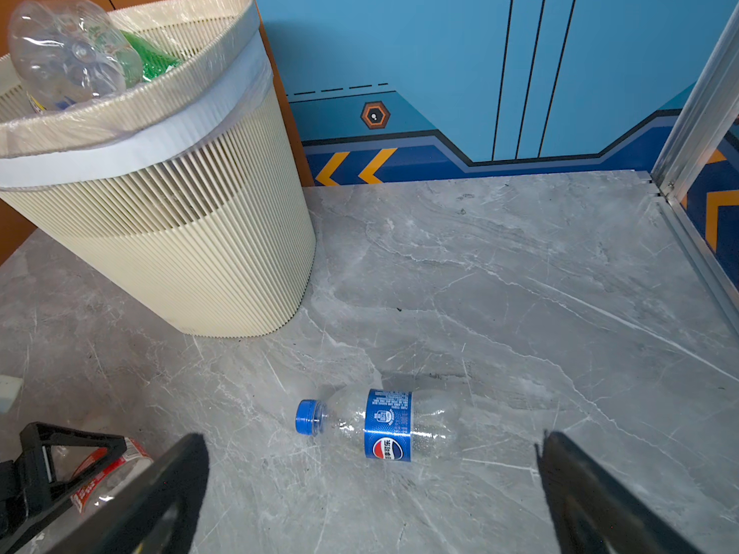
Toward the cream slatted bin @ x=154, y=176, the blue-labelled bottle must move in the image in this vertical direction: up.
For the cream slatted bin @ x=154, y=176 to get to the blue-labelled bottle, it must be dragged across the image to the right.
